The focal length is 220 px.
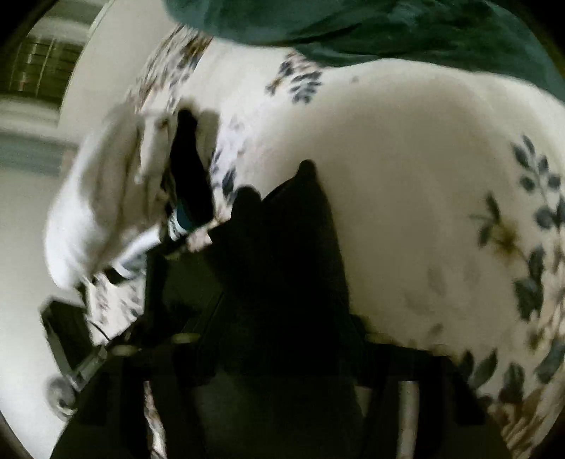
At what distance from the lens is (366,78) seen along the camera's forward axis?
164mm

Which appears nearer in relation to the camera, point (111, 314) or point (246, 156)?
point (246, 156)

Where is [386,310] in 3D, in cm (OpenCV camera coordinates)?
(7.1, 5.1, 13.2)

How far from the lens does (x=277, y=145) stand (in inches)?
7.75

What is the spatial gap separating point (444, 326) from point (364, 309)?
0.201 feet

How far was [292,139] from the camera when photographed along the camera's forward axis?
0.188 m

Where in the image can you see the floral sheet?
(423, 176)

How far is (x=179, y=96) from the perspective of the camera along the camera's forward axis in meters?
0.318

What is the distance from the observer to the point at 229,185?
0.225 metres

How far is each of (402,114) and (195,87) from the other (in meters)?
0.349

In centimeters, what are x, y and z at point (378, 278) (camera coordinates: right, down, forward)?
(6.5, 2.8, 13.8)

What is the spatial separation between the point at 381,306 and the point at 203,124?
0.303 metres

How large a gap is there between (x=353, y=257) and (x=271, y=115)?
170mm

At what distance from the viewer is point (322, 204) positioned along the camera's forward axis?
6.39 inches

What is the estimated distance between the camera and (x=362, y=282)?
0.144 meters

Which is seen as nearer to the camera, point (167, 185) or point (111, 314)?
point (167, 185)

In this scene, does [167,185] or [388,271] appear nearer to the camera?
[388,271]

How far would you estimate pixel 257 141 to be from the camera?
21.1cm
